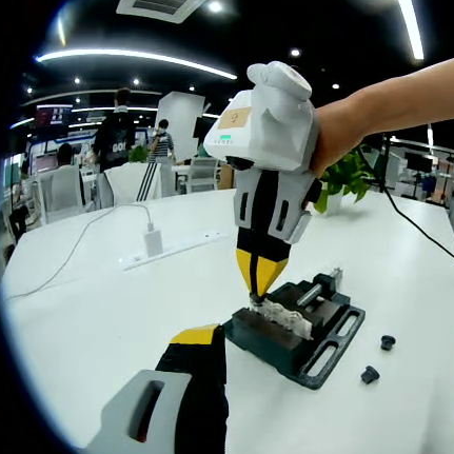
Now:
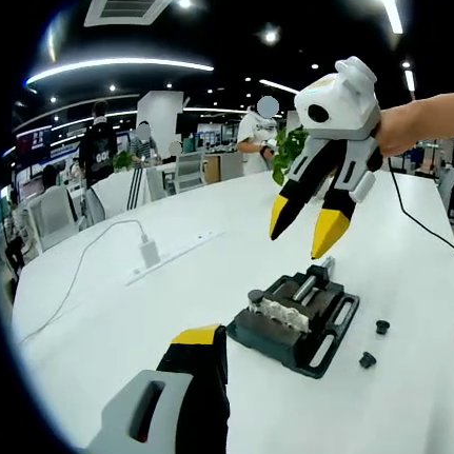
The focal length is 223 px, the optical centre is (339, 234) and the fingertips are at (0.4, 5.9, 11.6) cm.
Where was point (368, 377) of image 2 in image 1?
[369, 392]
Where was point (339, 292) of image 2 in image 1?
[345, 304]
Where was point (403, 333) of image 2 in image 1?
[408, 349]
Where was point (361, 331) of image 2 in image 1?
[365, 345]
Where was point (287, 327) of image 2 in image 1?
[287, 331]
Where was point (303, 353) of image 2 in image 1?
[302, 360]
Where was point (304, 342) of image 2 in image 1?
[304, 349]
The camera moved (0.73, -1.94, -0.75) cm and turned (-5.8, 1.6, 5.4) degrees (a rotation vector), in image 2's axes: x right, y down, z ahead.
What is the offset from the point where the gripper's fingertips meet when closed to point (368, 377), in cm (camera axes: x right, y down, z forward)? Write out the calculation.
In image 1: (369, 392)
Lens distortion: too large to triangulate
Depth by eye ≈ 20.3 cm
Right of the camera ≈ 3.1 cm
Down from the camera ≈ 15.5 cm
From the fingertips = (right, down, depth) − fingertips = (3.1, 15.5, 20.3) − (0.4, 5.9, 11.6) = (2.7, 9.6, 8.7) cm
Between the fingers? no
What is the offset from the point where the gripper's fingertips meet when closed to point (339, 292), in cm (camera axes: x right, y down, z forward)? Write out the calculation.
In image 1: (345, 304)
Lens distortion: too large to triangulate
Depth by eye ≈ 31.4 cm
Right of the camera ≈ 0.0 cm
Down from the camera ≈ 8.4 cm
From the fingertips = (right, down, depth) − fingertips = (0.0, 8.4, 31.4) − (0.4, 5.9, 11.6) = (-0.4, 2.5, 19.8) cm
Between the fingers? no
